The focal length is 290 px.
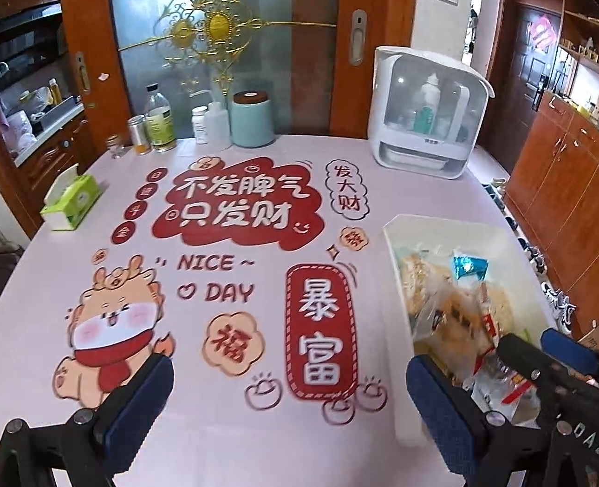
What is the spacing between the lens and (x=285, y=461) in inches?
9.61

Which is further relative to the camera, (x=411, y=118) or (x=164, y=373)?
(x=411, y=118)

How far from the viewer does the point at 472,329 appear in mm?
278

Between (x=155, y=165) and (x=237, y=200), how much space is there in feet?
0.961

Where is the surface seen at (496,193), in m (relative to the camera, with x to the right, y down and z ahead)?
(1.678, -0.479, 1.997)

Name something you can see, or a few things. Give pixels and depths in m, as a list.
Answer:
- mint canister (251, 116): 0.635 m
- tray (397, 296): 0.313 m
- blue packet (469, 266): 0.421 m
- printed tablecloth (241, 221): 0.503 m
- green tissue box (72, 198): 0.467 m

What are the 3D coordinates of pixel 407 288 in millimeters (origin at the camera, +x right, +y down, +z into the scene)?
(148, 58, 367)

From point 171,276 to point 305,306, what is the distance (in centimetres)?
21.3

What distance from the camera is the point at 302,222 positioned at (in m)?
0.504

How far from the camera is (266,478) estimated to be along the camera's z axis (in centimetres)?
22.9

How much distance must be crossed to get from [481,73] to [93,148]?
3573 mm

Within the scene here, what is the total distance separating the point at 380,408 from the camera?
290mm

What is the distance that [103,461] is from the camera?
0.047 metres

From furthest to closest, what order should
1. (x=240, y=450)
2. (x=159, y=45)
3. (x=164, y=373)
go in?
(x=159, y=45) → (x=240, y=450) → (x=164, y=373)

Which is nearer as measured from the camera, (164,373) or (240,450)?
(164,373)

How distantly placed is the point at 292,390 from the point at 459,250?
355 mm

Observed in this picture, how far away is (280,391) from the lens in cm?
30.2

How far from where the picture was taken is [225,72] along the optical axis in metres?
0.650
